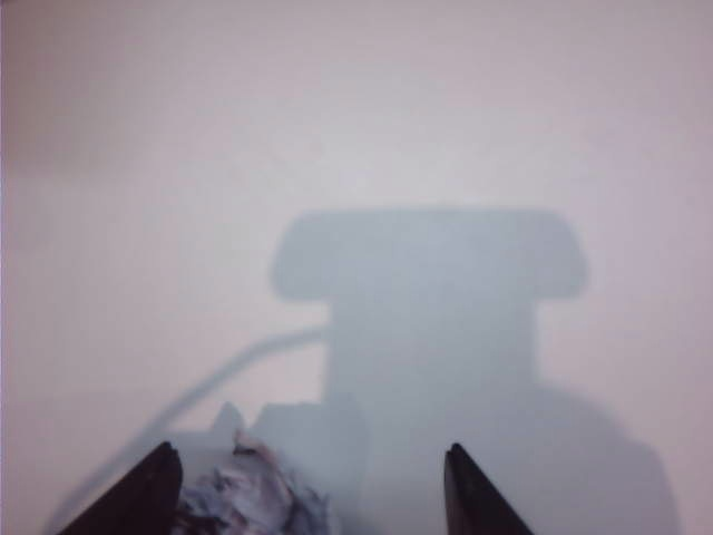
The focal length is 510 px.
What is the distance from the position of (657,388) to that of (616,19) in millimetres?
111

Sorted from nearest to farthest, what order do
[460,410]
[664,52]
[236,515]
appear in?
1. [236,515]
2. [460,410]
3. [664,52]

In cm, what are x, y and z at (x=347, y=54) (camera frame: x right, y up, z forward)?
(-0.5, 6.6, 15.8)

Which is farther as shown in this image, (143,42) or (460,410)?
(143,42)

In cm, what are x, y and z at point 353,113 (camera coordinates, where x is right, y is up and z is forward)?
(-0.3, 4.6, 15.3)

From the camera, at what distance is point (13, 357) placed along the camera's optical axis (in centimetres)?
13.8

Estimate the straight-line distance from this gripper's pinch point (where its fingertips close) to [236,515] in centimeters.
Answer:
2.6

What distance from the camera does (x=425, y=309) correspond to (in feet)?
0.450

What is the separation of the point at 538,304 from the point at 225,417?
0.088 metres

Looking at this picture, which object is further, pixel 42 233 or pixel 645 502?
pixel 42 233

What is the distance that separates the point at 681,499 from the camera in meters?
0.123

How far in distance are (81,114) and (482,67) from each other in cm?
12.3

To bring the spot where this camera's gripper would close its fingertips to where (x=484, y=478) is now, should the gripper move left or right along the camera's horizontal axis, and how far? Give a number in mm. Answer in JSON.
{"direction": "right", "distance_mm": 29}

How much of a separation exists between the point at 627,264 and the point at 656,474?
0.174 ft

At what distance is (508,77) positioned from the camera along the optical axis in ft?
0.504

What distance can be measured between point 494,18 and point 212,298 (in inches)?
4.75

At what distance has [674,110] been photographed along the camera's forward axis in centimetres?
14.9

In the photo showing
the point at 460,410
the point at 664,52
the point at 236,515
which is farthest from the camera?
the point at 664,52

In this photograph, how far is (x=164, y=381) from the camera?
0.135m

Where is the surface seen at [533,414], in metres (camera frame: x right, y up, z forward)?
(0.043, -0.038, 0.129)

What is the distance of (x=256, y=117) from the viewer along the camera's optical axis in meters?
0.153

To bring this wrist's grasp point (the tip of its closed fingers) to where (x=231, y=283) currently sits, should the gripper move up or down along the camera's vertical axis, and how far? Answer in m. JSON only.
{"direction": "up", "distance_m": 0.032}

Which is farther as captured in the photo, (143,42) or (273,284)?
(143,42)

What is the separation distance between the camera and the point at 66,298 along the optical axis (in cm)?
14.1

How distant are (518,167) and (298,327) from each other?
0.077 m

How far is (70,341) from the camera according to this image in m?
0.138

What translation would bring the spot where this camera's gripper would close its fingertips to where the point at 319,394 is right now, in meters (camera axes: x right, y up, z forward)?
(-0.003, 0.004, 0.037)
